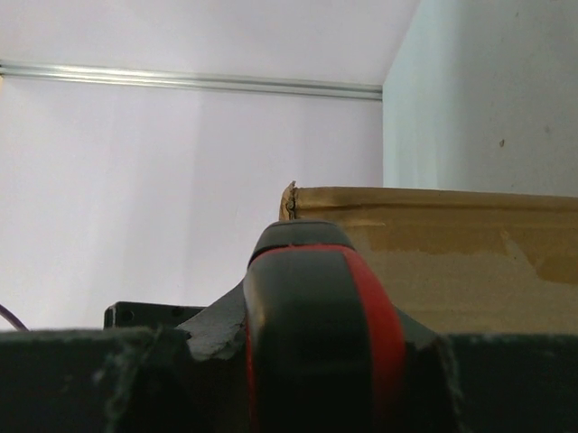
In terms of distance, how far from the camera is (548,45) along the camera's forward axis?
1.024 feet

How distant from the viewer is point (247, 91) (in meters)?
0.995

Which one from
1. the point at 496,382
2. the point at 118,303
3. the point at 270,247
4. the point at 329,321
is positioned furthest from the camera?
the point at 118,303

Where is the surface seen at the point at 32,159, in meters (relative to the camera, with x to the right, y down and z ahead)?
(-0.609, -0.136, 0.940)

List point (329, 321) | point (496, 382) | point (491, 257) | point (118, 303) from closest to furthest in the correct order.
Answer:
point (496, 382) < point (329, 321) < point (491, 257) < point (118, 303)

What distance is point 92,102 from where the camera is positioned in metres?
0.979

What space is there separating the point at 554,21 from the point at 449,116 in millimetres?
211

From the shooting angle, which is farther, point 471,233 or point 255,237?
point 255,237

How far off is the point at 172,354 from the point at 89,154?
1.029 metres

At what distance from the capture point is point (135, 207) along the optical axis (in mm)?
920

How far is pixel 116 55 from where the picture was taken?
908 mm

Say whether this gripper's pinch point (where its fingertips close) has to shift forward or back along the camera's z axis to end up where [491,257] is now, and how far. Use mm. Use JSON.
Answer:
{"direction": "forward", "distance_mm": 63}

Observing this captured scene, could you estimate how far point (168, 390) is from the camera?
4.9 centimetres

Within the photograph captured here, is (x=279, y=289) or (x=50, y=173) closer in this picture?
(x=279, y=289)

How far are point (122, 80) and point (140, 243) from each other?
0.414m

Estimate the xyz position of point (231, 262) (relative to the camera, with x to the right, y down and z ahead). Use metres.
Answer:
(-0.130, 0.106, 0.897)

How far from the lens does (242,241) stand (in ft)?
2.982

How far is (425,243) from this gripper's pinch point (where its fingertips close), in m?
0.100

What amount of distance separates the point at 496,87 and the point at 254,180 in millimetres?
629

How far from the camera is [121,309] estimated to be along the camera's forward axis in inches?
10.42

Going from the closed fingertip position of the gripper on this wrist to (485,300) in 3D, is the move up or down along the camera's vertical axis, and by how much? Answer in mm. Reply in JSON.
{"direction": "down", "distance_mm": 28}

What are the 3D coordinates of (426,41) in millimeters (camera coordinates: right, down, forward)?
(227, -288, 627)

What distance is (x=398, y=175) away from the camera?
74.6cm

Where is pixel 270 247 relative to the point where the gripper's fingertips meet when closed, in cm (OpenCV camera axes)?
(-1.0, -1.1, -5.5)

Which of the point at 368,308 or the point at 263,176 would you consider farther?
the point at 263,176

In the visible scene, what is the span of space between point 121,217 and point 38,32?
428 mm

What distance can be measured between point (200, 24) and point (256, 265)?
32.90 inches
